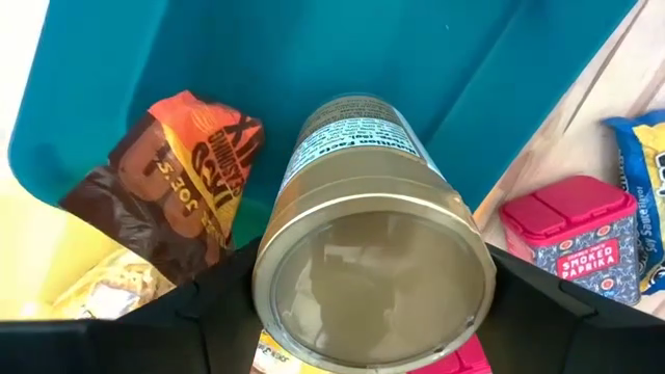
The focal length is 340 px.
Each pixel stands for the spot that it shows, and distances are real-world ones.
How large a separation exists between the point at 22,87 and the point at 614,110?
1.171 feet

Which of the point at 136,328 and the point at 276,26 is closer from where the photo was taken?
the point at 136,328

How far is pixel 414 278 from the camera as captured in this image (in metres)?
0.079

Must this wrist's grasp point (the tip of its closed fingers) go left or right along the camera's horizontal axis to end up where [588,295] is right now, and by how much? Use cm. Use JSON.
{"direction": "right", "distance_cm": 4.1}

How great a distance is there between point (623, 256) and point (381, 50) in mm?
195

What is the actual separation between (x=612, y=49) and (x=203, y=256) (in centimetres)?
25.6

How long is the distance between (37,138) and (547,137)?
0.907 ft

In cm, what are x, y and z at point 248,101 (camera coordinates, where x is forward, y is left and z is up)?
(19.6, 5.1, 5.2)

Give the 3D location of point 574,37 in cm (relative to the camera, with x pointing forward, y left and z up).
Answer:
(14.7, -10.5, 6.7)

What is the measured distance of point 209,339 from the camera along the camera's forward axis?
0.061 metres

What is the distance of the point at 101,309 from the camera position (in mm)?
183

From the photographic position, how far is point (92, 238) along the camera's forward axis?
8.64 inches

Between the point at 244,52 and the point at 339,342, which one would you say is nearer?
the point at 339,342

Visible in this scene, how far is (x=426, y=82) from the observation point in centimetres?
20.1

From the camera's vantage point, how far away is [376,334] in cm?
8.5

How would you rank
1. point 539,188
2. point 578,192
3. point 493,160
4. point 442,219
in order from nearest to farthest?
point 442,219, point 493,160, point 578,192, point 539,188

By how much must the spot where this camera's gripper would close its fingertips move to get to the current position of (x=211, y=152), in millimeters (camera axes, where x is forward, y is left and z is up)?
(32, 62, 35)

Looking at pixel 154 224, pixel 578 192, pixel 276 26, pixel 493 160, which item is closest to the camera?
pixel 154 224

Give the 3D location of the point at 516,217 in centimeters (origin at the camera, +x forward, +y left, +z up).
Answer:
(21.6, -11.7, -1.7)

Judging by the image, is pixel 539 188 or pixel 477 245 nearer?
pixel 477 245

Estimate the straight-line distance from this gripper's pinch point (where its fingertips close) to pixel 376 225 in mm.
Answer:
38

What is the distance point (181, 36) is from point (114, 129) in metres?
0.064

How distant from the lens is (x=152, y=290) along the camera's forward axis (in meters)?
0.181

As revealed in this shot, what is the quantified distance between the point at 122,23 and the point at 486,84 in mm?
191

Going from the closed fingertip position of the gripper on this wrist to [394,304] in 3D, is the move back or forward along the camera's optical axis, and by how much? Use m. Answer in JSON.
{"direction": "back", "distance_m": 0.028}

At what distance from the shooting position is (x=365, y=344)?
3.40 inches

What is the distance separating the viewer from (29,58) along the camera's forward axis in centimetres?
17.8
